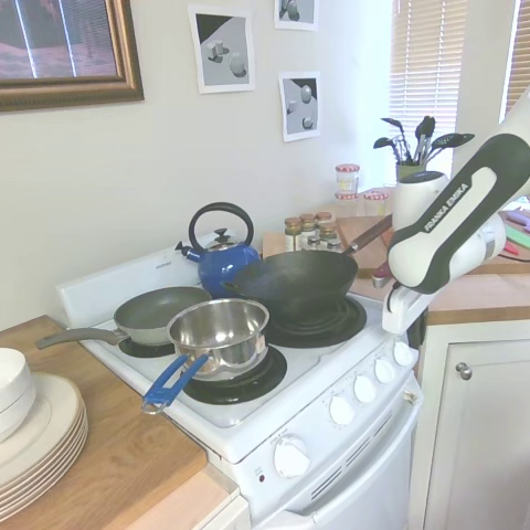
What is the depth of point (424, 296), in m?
0.768
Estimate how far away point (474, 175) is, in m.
0.486
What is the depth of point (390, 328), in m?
0.736
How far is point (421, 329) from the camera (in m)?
0.815
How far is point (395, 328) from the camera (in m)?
0.728
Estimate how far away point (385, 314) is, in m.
0.732
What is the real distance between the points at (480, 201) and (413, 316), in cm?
31.2
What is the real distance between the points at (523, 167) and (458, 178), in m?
0.070
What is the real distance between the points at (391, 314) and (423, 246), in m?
0.190
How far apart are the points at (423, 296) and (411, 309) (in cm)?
4.4
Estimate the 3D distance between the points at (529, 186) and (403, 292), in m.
0.292
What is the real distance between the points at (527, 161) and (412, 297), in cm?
32.9
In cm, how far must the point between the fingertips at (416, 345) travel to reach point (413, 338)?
2.8
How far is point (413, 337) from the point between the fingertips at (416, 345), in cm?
3.1
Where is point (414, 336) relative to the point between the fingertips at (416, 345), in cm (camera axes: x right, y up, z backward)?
-1.3, 2.1, 2.5
